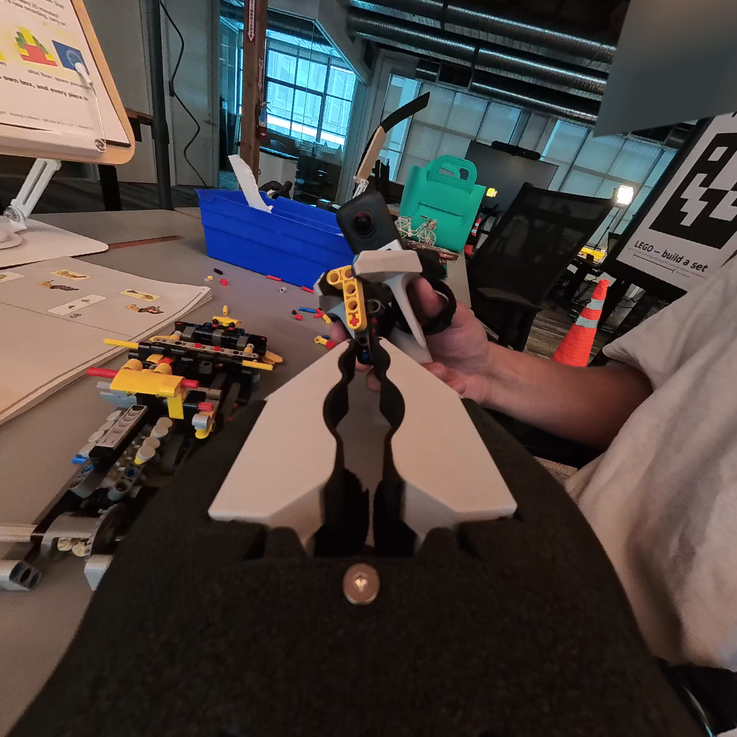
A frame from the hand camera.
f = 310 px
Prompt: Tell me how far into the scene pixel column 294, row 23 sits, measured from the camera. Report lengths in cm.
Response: Around 452 cm.

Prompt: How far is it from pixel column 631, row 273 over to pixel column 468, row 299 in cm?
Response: Around 31 cm.

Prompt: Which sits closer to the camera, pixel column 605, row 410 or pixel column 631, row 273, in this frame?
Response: Pixel column 605, row 410.

